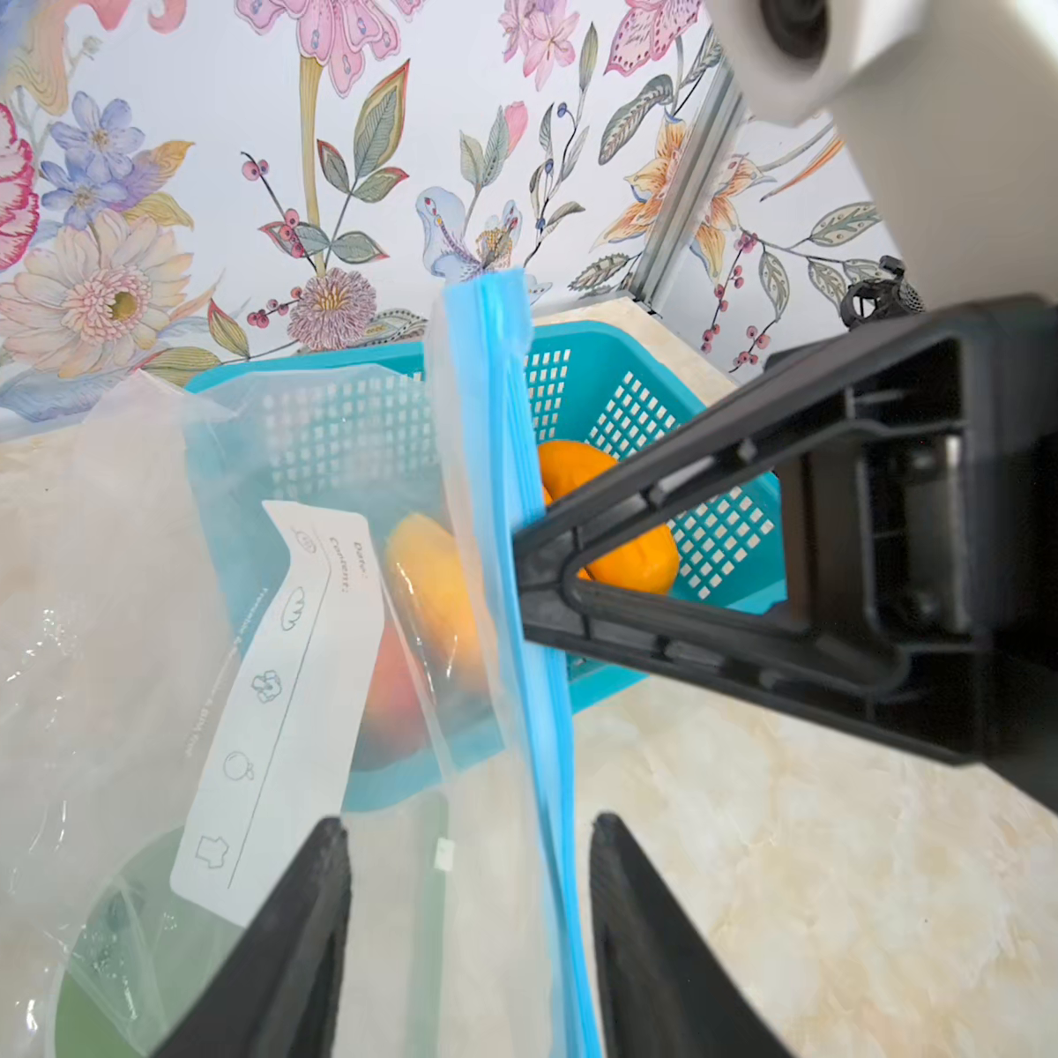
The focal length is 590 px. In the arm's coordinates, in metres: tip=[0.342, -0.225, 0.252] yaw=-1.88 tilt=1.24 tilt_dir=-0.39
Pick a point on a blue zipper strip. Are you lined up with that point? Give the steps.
Blue zipper strip: at (504, 513)
Spot straight below the gripper: (359, 1023)
Gap right in the picture ≈ 0.000 m
Gap up in the picture ≈ 0.044 m
Picture right, in the arm's axes = (cos(yaw), sin(yaw)) = (cos(-1.88), sin(-1.88)) = (-0.304, -0.953)
Picture up, in the arm's axes = (-sin(yaw), cos(yaw)) = (0.953, -0.304)
Move = gap right * picture right + gap up * picture up = 0.000 * (-0.304, -0.953) + 0.044 * (0.953, -0.304) = (0.042, -0.013) m
New position = tip + move = (0.342, -0.225) + (0.042, -0.013) = (0.384, -0.238) m
Distance to move = sqrt(0.042^2 + (-0.013)^2) = 0.044 m
Lined up (within 0.02 m)? 0.044 >= 0.02, so no
